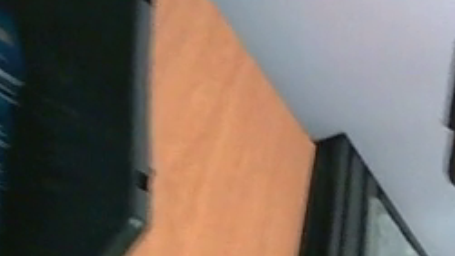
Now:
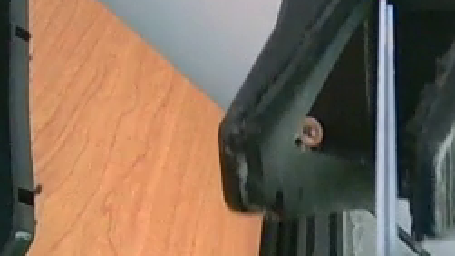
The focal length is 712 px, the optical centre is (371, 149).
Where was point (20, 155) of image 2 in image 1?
[139, 134]
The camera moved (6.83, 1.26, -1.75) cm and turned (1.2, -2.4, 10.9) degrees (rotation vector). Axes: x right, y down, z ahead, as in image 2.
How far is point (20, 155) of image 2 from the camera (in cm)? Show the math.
Same point in image 1: (139, 134)
Lens distortion: small
Without the rotation = (139, 134) rotated by (-1.2, 2.4, -10.9) degrees = (174, 190)
Disparity in x = 174 - 20 = 154 px
Pixels from centre = 174 - 371 = -197 px
Depth = (focal length × move right - pixels from centre × move ahead) / disparity = (712 × 6.83 - (-197) × (-1.75)) / 154 = (4862.96 - 344.75) / 154 = 4518.21 / 154 = 29.3 cm
